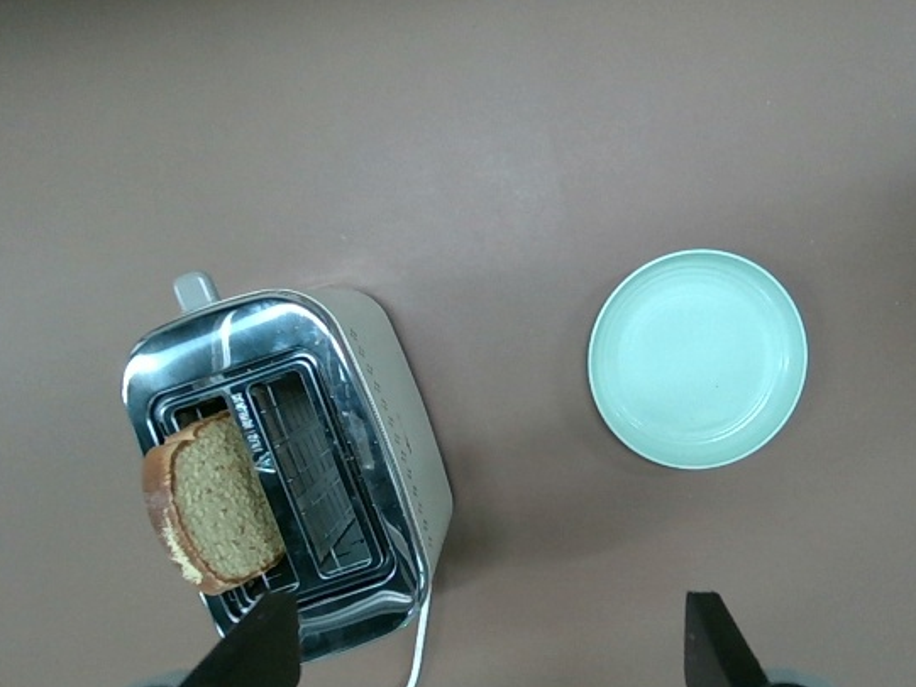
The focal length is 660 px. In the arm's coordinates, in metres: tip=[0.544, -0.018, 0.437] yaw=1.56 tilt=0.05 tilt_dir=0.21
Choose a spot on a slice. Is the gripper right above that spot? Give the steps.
Slice: pixel (209, 506)
Spot straight below the gripper: (519, 359)
Offset right in the image ≈ -0.189 m
Offset up in the image ≈ -0.059 m
Image right, in the arm's axes = (cos(yaw), sin(yaw)) = (cos(1.56), sin(1.56)) = (0.011, 1.000)
Image up, in the arm's axes = (-sin(yaw), cos(yaw)) = (-1.000, 0.011)
Move = offset right × image right + offset up × image up = -0.189 × (0.011, 1.000) + (-0.059) × (-1.000, 0.011) = (0.057, -0.190) m
New position = tip + move = (0.544, -0.018) + (0.057, -0.190) = (0.601, -0.208) m
Distance to move = √(0.057² + (-0.190)²) = 0.198 m
Lined up (within 0.02 m)? 0.198 ≥ 0.02, so no
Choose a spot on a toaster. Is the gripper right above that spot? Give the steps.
Toaster: pixel (305, 368)
Spot straight below the gripper: (519, 359)
Offset right in the image ≈ -0.134 m
Offset up in the image ≈ 0.022 m
Image right, in the arm's axes = (cos(yaw), sin(yaw)) = (cos(1.56), sin(1.56)) = (0.011, 1.000)
Image up, in the arm's axes = (-sin(yaw), cos(yaw)) = (-1.000, 0.011)
Move = offset right × image right + offset up × image up = -0.134 × (0.011, 1.000) + 0.022 × (-1.000, 0.011) = (-0.023, -0.134) m
New position = tip + move = (0.544, -0.018) + (-0.023, -0.134) = (0.521, -0.152) m
Distance to move = √((-0.023)² + (-0.134)²) = 0.136 m
Lined up (within 0.02 m)? 0.136 ≥ 0.02, so no
